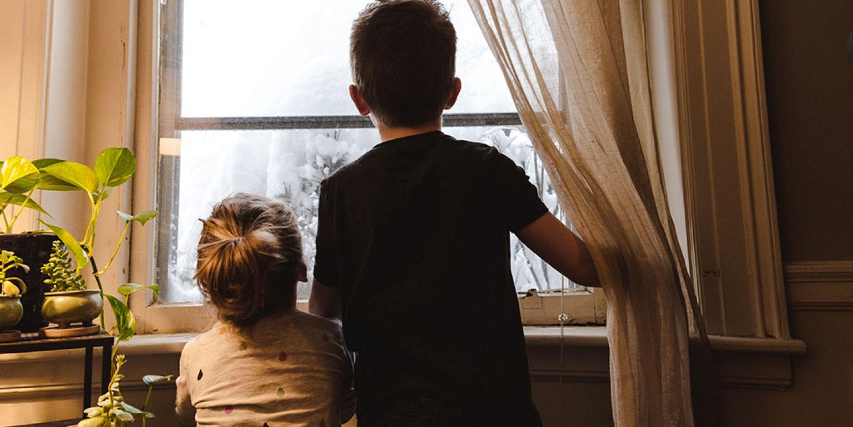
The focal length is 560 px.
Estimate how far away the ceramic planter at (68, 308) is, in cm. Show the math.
Edges: (41, 311), (103, 306)
Physical span ~ 10.5 cm
Apparent span = sqrt((103 - 41)**2 + (311 - 306)**2) = 62 px
Distance = focal length * physical span / apparent span = 560 * 10.5 / 62 = 94.8 cm
